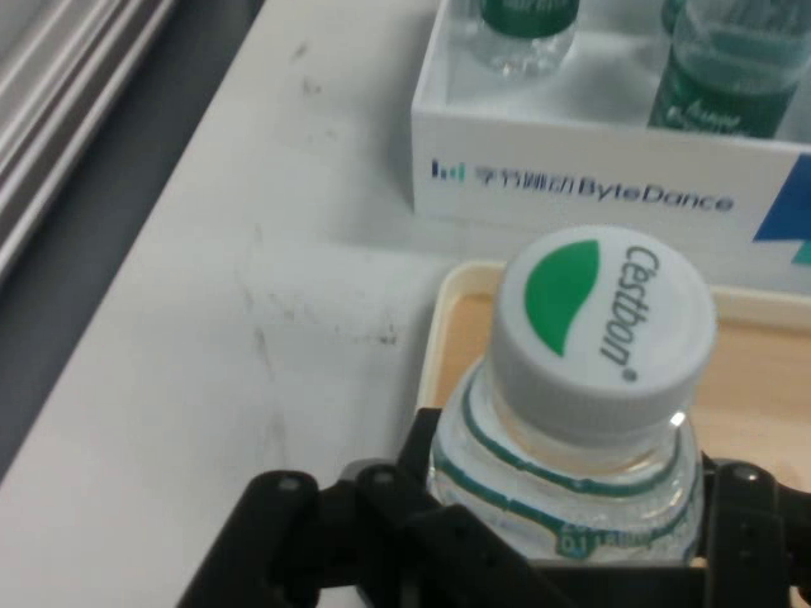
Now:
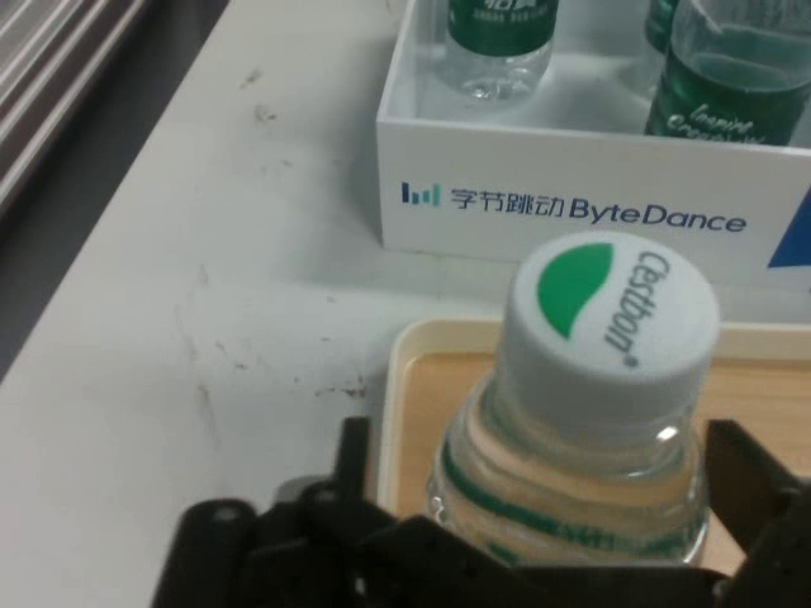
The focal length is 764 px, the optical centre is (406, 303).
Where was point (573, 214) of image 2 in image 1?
[581, 191]
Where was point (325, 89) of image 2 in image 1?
[365, 62]
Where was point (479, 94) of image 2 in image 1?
[507, 70]
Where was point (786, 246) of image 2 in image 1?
[768, 224]
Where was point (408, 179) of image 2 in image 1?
[438, 157]
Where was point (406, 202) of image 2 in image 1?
[435, 176]
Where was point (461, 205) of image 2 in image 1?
[484, 181]
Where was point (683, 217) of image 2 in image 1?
[678, 196]
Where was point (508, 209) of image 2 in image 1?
[525, 185]
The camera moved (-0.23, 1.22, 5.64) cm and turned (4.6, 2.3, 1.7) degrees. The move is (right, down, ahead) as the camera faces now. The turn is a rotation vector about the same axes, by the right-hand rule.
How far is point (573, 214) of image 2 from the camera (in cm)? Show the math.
Match in image 1: (581, 191)
Lens distortion: small
Corrected for the turn = (581, 191) rotated by (-4.6, -2.3, -1.7) degrees = (545, 249)
Disparity in y = 249 − 214 = 35 px
Pixels from centre = 249 − 303 = -54 px
Depth = (focal length × move down − pixels from centre × move ahead) ÷ disparity = (764 × 1.22 − (-54) × 5.64) ÷ 35 = (932.08 − (-304.56)) ÷ 35 = 1236.64 ÷ 35 = 35.3 cm
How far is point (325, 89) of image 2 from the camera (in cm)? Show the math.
Match in image 1: (365, 62)
Lens distortion: small
Corrected for the turn = (365, 62) rotated by (-4.6, -2.3, -1.7) degrees = (329, 129)
Disparity in y = 129 − 89 = 40 px
Pixels from centre = 129 − 303 = -174 px
Depth = (focal length × move down − pixels from centre × move ahead) ÷ disparity = (764 × 1.22 − (-174) × 5.64) ÷ 40 = (932.08 − (-981.36)) ÷ 40 = 1913.44 ÷ 40 = 47.8 cm
